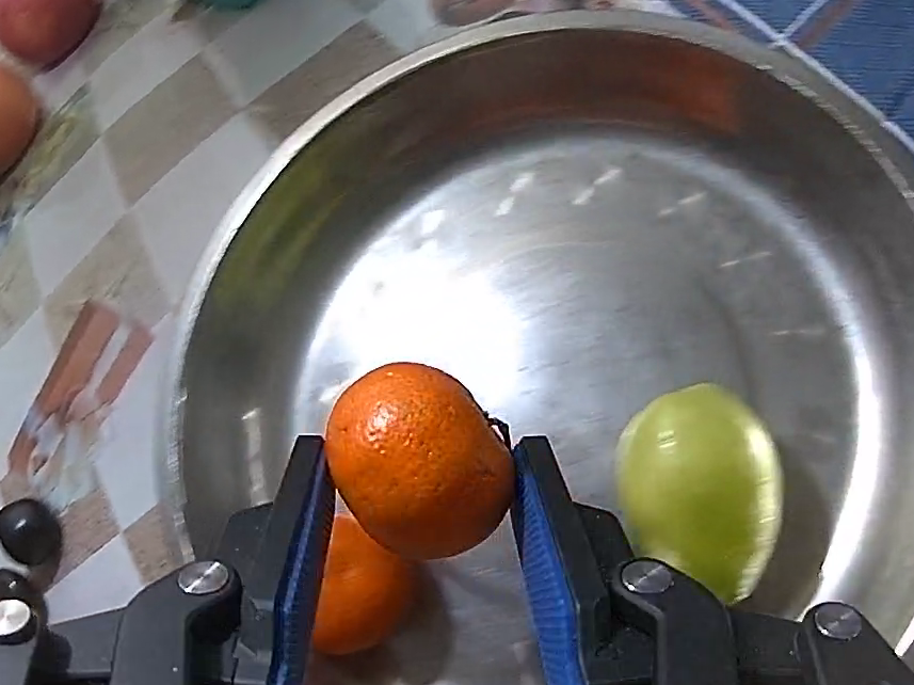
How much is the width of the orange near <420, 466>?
2.8 centimetres
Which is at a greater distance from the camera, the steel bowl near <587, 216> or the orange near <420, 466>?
The steel bowl
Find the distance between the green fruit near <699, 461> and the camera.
13.0 centimetres
